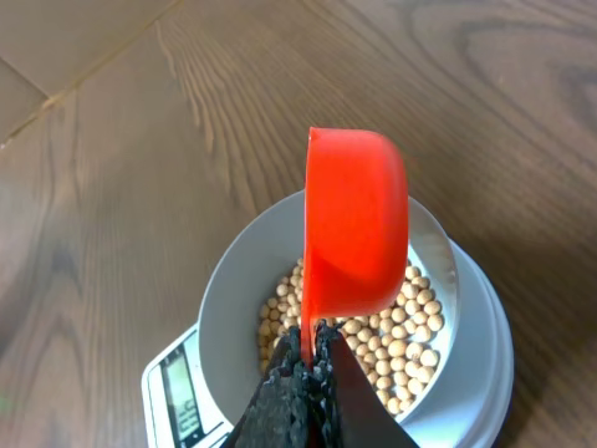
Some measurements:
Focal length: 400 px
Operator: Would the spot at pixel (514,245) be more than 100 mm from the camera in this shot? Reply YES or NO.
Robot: YES
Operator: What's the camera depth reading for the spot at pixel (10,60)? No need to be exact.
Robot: about 740 mm
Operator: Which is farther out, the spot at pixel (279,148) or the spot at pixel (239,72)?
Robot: the spot at pixel (239,72)
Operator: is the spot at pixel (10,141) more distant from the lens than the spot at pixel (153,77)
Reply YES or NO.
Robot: YES
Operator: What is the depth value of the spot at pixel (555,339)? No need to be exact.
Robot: about 194 mm
